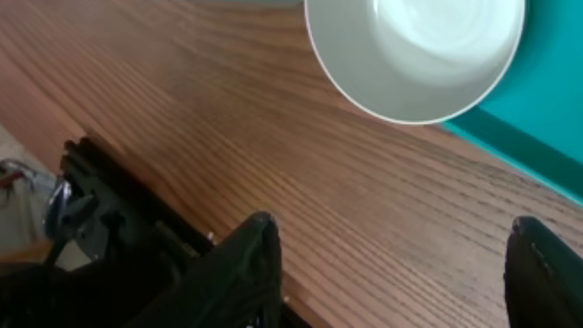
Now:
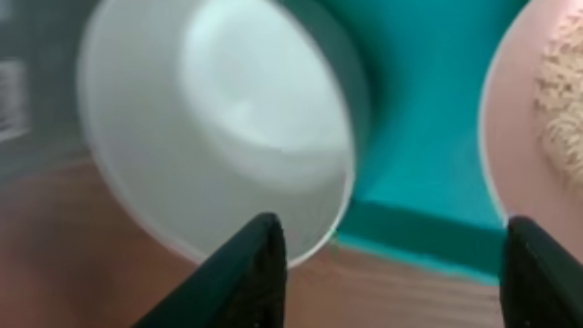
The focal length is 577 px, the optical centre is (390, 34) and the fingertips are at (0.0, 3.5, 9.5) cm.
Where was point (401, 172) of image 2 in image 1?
[522, 96]
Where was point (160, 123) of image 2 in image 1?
out of view
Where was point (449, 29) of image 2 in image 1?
out of view
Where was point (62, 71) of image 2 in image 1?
out of view
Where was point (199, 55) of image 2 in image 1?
out of view
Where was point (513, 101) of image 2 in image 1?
out of view
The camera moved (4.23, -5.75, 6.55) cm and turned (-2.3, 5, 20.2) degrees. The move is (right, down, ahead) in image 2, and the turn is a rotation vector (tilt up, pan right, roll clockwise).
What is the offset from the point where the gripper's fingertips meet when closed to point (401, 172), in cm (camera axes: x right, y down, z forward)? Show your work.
In image 1: (522, 96)
Lens distortion: small
With the camera's turn undone = (522, 96) rotated by (2.3, -5, -20.2) degrees = (480, 33)
Shift in y = 33 - 172 = -139 px
Pixels from centre = 33 - 34 = -1 px
Depth = (focal length * move down - pixels from centre * move ahead) / shift = (577 * (-5.75) - (-1) * 6.55) / (-139) = (-3317.75 - (-6.55)) / (-139) = -3311.2 / (-139) = 23.8 cm
Right of the camera = (x - centre x) * depth / focal length = (401 - 390) * 23.8 / 577 = 0.5 cm
Down from the camera = (y - centre y) * depth / focal length = (172 - 34) * 23.8 / 577 = 5.7 cm
From the fingertips = (right, down, depth) - fingertips = (0.5, 5.7, 23.8) - (0.0, 3.5, 9.5) = (0.5, 2.2, 14.3) cm
Between the fingers? no
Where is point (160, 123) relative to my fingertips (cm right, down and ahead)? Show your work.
In image 1: out of view, so can't triangulate
Estimated depth: about 25.1 cm
Right of the camera = (x - centre x) * depth / focal length = (160 - 390) * 25.1 / 577 = -10.0 cm
Down from the camera = (y - centre y) * depth / focal length = (123 - 34) * 25.1 / 577 = 3.9 cm
From the fingertips = (right, down, depth) - fingertips = (-10.0, 3.9, 25.1) - (0.0, 3.5, 9.5) = (-10.0, 0.4, 15.6) cm
Between the fingers? no
